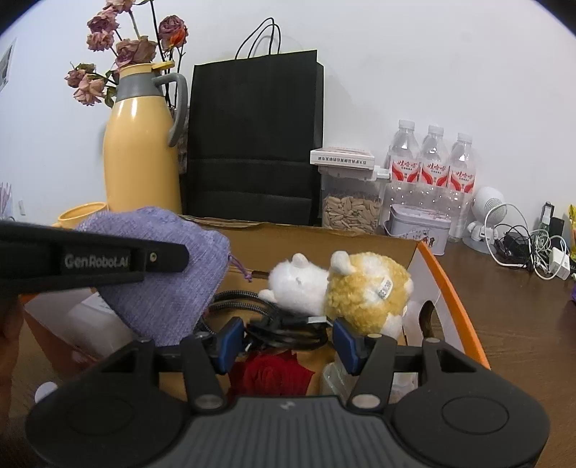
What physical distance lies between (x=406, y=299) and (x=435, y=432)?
118 mm

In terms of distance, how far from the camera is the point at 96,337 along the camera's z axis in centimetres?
15.8

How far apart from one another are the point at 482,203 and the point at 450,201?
71 millimetres

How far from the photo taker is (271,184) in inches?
17.79

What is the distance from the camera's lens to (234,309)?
0.866 feet

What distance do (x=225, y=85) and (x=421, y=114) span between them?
15.04 inches

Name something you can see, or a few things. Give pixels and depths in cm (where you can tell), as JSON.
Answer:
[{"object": "plush toy", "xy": [345, 288], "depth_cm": 14.9}, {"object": "coiled black cable", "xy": [273, 320]}, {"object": "red rose", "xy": [273, 374], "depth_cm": 15.1}]

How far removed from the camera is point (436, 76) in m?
0.38

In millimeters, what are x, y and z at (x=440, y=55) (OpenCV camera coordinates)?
(310, -416, 357)

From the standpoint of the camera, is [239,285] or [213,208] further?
[213,208]

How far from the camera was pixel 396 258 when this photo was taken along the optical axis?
0.28 m

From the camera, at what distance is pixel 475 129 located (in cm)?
40.5

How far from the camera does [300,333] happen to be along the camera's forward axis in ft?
0.50

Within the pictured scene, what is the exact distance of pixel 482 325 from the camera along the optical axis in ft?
0.79

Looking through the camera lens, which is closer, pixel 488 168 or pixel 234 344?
pixel 234 344

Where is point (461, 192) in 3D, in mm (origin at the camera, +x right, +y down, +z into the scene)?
(332, -128, 426)

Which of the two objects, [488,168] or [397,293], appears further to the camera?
[488,168]

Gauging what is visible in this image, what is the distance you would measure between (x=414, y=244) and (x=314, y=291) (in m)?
0.14
